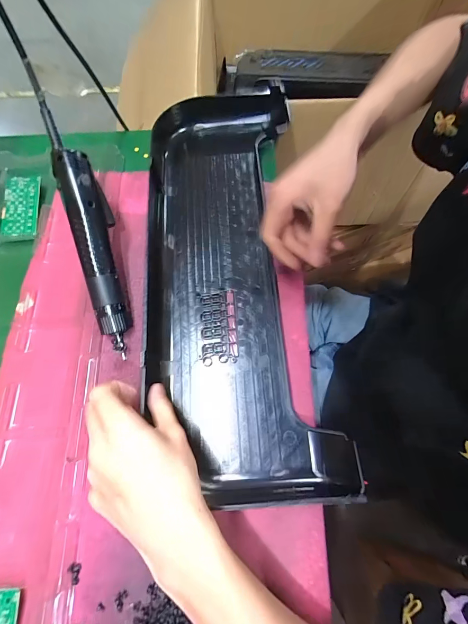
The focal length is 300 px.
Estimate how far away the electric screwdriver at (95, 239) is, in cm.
33.1
